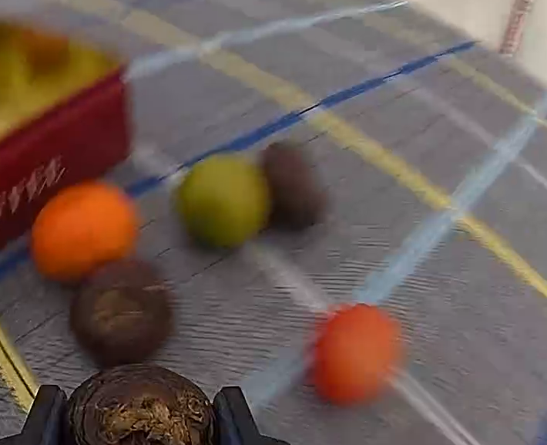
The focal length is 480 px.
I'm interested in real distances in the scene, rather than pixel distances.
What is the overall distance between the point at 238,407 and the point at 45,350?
0.09m

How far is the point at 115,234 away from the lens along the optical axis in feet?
0.52

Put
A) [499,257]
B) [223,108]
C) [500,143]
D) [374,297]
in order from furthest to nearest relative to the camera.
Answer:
1. [500,143]
2. [223,108]
3. [499,257]
4. [374,297]

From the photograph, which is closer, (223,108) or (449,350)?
(449,350)

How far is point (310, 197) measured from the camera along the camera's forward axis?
20.1 cm

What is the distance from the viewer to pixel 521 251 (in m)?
0.24

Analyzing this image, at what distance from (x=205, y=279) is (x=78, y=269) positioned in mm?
52

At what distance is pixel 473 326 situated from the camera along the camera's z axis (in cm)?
19.8

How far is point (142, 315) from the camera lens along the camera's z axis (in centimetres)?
14.4

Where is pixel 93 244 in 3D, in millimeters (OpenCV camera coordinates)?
(-61, 7, 154)

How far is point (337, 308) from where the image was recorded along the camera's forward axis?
19.0cm

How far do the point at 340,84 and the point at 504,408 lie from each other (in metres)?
0.23

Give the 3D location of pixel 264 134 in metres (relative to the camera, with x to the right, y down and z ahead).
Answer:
(-0.004, -0.049, 0.265)

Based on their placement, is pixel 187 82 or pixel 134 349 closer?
pixel 134 349

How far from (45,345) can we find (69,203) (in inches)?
2.08

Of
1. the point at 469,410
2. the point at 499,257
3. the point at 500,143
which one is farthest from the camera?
the point at 500,143

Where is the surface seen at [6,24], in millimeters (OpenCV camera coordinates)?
(-149, -125, 234)

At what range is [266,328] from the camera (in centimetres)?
17.6

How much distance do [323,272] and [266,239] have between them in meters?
0.03

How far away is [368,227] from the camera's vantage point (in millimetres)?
227

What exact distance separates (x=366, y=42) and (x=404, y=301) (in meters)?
0.28

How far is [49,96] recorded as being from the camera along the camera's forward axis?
255mm

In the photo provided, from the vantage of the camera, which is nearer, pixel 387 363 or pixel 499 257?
pixel 387 363
